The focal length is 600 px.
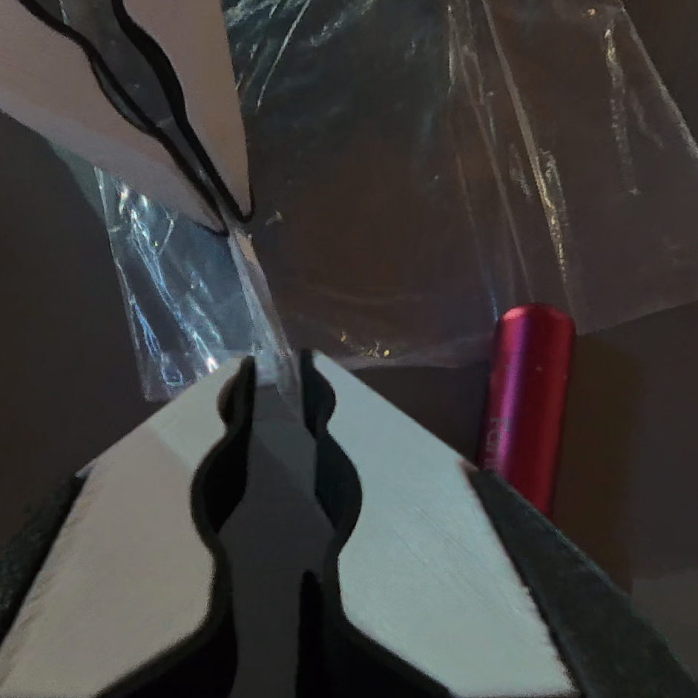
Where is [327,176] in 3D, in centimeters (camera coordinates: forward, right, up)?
(19.5, -0.9, 5.2)

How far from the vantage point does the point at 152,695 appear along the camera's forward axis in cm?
6.0

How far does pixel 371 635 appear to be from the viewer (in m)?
0.067

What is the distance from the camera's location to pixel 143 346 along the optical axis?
0.590 feet

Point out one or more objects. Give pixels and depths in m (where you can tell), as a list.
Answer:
- clear plastic strip (251, 280)
- magenta cylinder (528, 399): 0.152 m

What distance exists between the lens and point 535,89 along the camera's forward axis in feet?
0.659

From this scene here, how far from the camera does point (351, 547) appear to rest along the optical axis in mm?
79

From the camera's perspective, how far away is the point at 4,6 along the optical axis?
0.121 m

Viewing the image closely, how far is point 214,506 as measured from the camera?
9.7 centimetres

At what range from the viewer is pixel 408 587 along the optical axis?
74 millimetres
